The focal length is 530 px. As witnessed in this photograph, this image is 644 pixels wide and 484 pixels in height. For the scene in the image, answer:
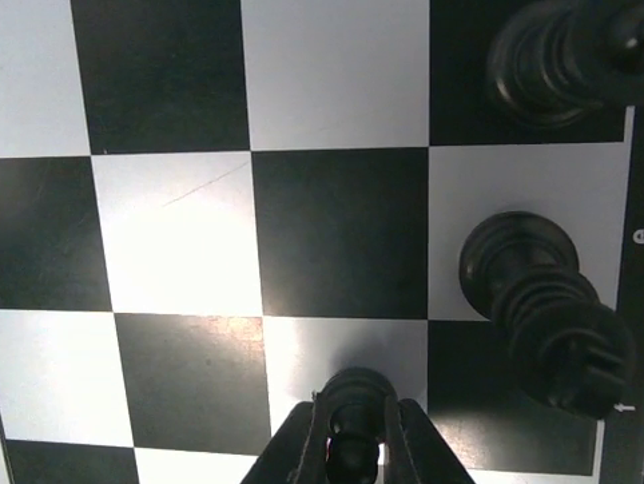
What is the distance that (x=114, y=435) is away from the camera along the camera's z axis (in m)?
0.115

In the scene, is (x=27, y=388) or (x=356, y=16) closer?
(x=356, y=16)

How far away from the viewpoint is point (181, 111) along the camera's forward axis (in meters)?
0.095

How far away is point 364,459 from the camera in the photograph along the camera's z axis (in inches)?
3.39

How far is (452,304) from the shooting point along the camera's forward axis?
0.310 feet

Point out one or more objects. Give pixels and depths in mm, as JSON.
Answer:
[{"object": "board", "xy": [174, 230], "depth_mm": 101}]

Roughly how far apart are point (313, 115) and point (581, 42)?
0.050 metres

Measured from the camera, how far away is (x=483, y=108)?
0.282ft

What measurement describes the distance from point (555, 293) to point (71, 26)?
9.2 cm

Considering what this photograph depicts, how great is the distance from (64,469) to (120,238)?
2.30 inches

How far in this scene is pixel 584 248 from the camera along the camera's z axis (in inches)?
3.47

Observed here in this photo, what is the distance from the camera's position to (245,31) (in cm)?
9.0

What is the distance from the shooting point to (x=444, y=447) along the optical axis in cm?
7.0

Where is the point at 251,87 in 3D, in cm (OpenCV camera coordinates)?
(-1.2, -2.7, 9.2)

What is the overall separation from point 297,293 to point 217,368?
0.024m

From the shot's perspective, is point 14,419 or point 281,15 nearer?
point 281,15

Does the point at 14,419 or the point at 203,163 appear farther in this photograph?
the point at 14,419

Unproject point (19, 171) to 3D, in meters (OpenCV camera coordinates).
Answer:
(-0.059, -0.014, 0.103)
